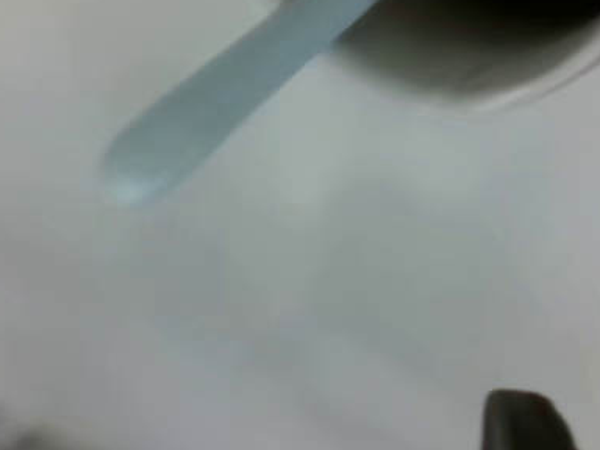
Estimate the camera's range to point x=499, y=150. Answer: 28.0 cm
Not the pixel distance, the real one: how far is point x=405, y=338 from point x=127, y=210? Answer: 12.8 cm
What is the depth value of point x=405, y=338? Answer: 34.5 cm
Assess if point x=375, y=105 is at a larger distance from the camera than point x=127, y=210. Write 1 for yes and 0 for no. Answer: 0
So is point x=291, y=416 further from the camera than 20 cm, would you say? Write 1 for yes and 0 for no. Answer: 1
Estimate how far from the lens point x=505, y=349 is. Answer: 32.3 cm
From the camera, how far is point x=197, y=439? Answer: 45.7 cm
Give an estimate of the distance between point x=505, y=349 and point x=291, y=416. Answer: 11.8 cm
